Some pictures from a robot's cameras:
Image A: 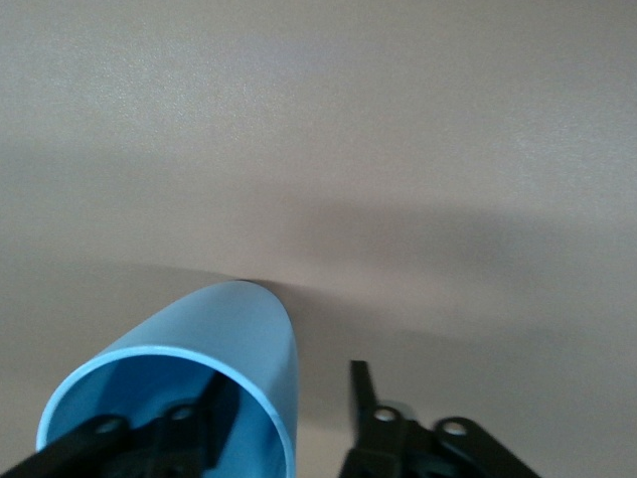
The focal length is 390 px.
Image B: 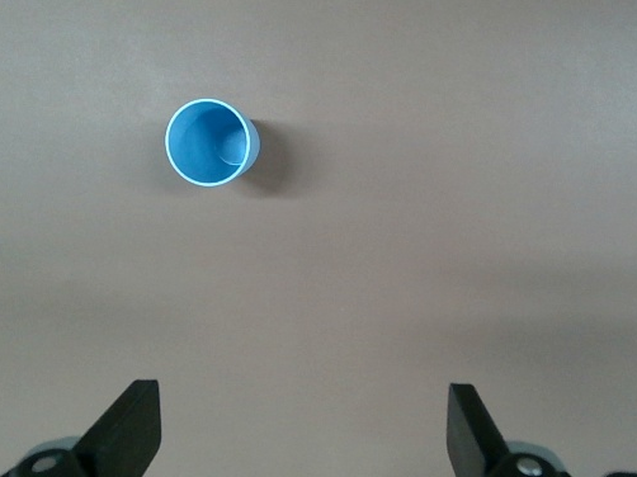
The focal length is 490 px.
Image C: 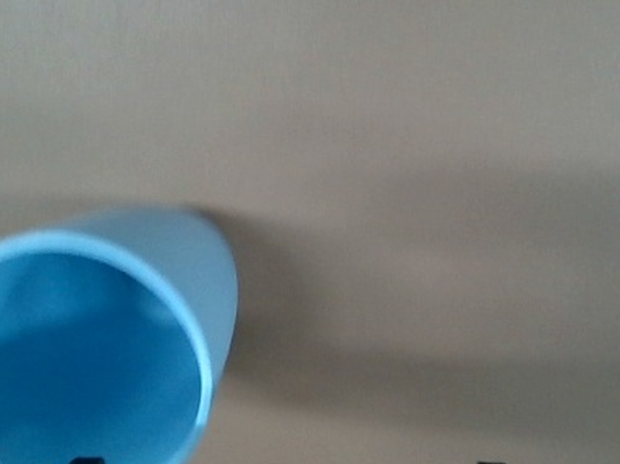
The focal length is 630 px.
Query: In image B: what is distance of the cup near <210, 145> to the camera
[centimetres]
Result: 54.2
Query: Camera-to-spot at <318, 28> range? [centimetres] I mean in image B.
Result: 51.9
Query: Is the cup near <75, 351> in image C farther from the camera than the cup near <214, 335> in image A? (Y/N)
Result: Y
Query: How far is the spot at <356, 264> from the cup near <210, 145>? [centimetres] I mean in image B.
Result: 21.0
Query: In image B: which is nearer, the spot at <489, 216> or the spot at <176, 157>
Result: spot at <176, 157>
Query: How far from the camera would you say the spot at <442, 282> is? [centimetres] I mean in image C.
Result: 26.3
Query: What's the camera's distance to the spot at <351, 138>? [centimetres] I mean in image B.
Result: 53.7
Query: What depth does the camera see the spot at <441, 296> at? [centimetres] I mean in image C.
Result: 26.4
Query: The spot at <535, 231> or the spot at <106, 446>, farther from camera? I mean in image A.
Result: spot at <535, 231>
